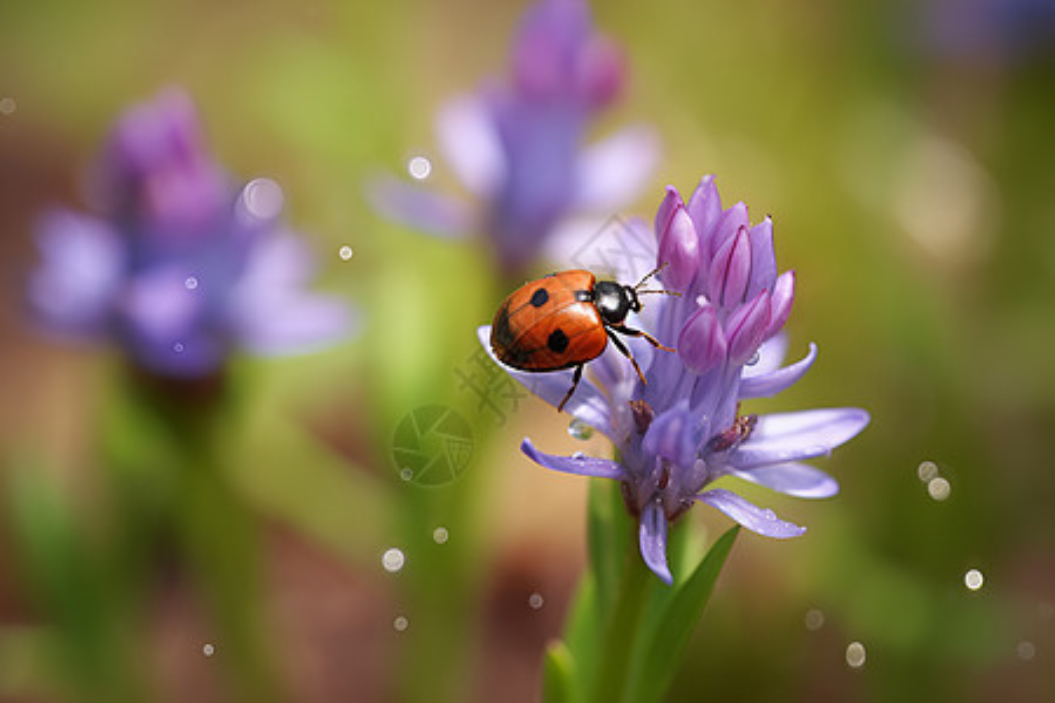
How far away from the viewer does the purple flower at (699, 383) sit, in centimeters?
Close to 9.7 cm.

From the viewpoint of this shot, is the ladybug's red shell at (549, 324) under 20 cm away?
yes

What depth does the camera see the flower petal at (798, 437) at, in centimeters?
It's 9.7 cm away.

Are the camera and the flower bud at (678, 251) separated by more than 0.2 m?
no

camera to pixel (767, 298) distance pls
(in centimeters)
9.4 cm, roughly.

